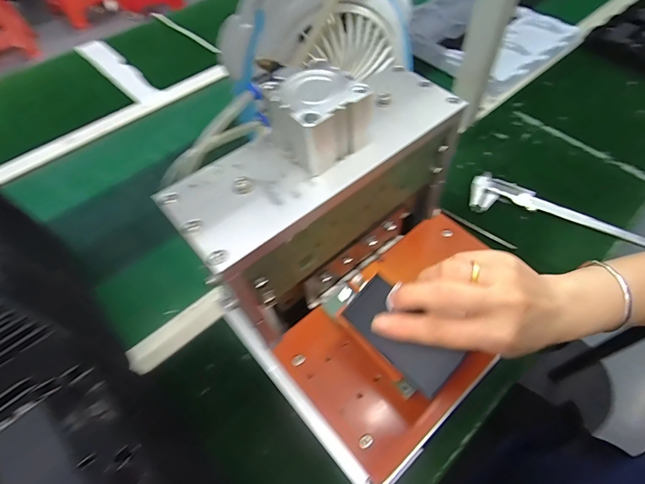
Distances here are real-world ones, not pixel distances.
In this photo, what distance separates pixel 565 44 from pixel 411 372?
2.587ft

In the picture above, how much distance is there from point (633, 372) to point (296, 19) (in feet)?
3.71

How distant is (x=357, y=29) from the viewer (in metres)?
0.43

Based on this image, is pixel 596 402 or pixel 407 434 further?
pixel 596 402

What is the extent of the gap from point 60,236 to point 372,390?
0.49m

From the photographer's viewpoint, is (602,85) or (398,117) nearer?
(398,117)

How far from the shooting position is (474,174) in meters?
0.56

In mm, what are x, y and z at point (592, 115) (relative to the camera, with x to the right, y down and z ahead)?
(550, -255, 690)

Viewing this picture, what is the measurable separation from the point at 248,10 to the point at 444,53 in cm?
45.6

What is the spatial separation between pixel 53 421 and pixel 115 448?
0.165 ft

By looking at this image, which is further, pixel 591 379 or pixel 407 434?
pixel 591 379

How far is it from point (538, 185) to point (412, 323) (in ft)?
1.67

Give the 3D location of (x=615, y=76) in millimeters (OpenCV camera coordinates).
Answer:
(588, -331, 682)

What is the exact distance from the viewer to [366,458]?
264mm

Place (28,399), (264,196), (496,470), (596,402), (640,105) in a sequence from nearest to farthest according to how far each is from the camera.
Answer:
(264,196)
(28,399)
(496,470)
(640,105)
(596,402)

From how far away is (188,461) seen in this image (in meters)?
0.35

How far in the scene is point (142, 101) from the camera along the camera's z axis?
0.72m

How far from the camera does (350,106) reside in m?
0.22

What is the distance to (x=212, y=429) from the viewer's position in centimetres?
37.9

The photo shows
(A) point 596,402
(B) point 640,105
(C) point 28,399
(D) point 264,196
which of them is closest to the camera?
(D) point 264,196

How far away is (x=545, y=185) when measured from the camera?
589 millimetres

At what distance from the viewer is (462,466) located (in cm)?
42.7

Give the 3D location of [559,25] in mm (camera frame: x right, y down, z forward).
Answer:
(508, -460, 740)
